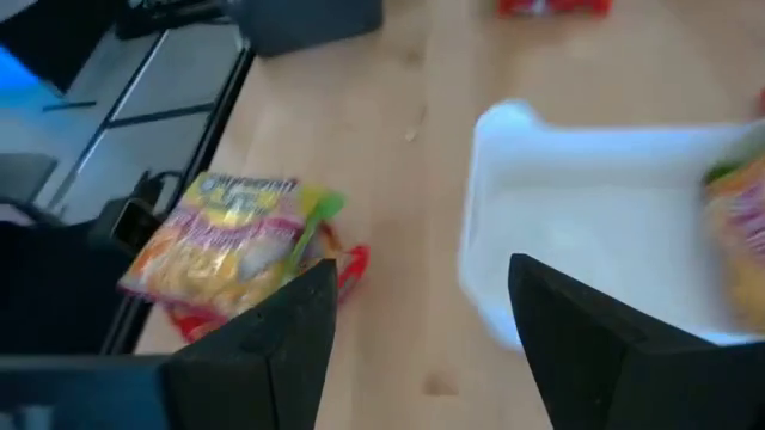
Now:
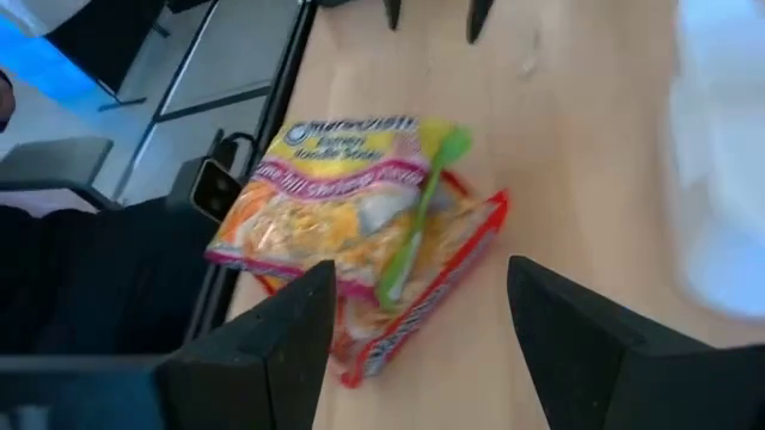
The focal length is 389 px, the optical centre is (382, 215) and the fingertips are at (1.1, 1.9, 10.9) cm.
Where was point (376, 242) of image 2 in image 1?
[247, 287]
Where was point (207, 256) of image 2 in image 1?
[117, 288]
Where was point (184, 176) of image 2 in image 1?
[107, 213]
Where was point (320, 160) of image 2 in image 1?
[221, 211]
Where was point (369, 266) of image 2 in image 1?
[241, 306]
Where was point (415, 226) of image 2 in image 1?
[285, 272]
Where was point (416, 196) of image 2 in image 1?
[288, 249]
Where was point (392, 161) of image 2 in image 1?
[274, 219]
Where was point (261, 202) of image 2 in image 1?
[169, 243]
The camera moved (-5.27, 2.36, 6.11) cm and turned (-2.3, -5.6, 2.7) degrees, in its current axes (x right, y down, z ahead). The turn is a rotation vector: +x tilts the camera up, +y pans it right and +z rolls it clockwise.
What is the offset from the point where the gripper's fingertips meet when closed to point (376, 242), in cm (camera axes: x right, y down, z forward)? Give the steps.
In image 1: (247, 287)
Lens distortion: small
Without the rotation = (247, 287) rotated by (2.3, 5.6, -2.7) degrees = (292, 274)
Disparity in x = 292 - 376 = -84 px
Pixels from centre = 292 - 382 = -90 px
Depth = (focal length * move right - pixels from centre * move ahead) / disparity = (389 * (-5.27) - (-90) * 6.11) / (-84) = (-2050.03 - (-549.9)) / (-84) = -1500.13 / (-84) = 17.9 cm
Right of the camera = (x - centre x) * depth / focal length = (376 - 382) * 17.9 / 389 = -0.3 cm
Down from the camera = (y - centre y) * depth / focal length = (242 - 215) * 17.9 / 389 = 1.2 cm
Offset = (right, down, depth) - fingertips = (-0.3, 1.2, 17.9) - (1.1, 1.9, 10.9) = (-1.4, -0.7, 7.0) cm
Between the fingers? no
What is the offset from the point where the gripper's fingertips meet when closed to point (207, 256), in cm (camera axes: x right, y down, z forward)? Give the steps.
In image 1: (117, 288)
Lens distortion: small
Without the rotation = (117, 288) rotated by (2.3, 5.6, -2.7) degrees = (174, 279)
Disparity in x = 174 - 207 = -33 px
Pixels from centre = 174 - 382 = -208 px
Depth = (focal length * move right - pixels from centre * move ahead) / disparity = (389 * (-5.27) - (-208) * 6.11) / (-33) = (-2050.03 - (-1270.88)) / (-33) = -779.15 / (-33) = 23.6 cm
Right of the camera = (x - centre x) * depth / focal length = (207 - 382) * 23.6 / 389 = -10.6 cm
Down from the camera = (y - centre y) * depth / focal length = (256 - 215) * 23.6 / 389 = 2.5 cm
Offset = (right, down, depth) - fingertips = (-10.6, 2.5, 23.6) - (1.1, 1.9, 10.9) = (-11.7, 0.6, 12.7) cm
Between the fingers? no
